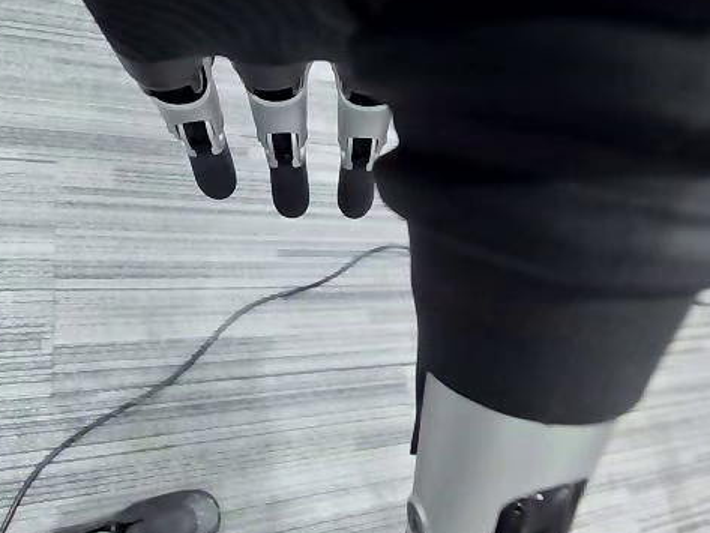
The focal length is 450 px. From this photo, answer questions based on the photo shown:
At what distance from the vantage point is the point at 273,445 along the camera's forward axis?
58.6 cm

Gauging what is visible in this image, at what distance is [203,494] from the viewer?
54.8 centimetres

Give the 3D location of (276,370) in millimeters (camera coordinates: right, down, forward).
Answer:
(-106, 141, 614)

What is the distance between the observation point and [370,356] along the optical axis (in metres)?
0.658

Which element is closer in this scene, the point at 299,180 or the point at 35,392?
the point at 299,180

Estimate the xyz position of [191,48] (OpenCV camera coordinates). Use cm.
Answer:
(-2.8, -3.7, 7.9)

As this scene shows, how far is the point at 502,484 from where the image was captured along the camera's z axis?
0.225 feet

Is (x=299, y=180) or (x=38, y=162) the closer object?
(x=299, y=180)

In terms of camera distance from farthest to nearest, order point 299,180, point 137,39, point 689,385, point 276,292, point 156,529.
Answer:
point 689,385 > point 276,292 > point 156,529 > point 299,180 > point 137,39

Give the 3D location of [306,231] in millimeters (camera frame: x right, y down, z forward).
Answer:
(-74, -51, 690)

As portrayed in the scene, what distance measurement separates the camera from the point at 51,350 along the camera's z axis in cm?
56.4

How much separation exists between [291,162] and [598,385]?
0.455 feet

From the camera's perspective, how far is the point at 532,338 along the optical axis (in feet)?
0.194

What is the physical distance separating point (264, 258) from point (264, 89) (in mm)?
558

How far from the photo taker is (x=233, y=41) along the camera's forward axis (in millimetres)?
76

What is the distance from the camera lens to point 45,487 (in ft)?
1.710

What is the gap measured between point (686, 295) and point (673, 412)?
0.966m

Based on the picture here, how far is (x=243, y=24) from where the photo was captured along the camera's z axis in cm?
7.1

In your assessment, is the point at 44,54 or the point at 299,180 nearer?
the point at 299,180

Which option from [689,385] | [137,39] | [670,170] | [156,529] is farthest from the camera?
[689,385]

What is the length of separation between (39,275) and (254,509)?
1.298ft

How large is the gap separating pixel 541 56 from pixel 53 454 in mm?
657

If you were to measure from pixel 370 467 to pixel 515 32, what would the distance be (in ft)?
2.097
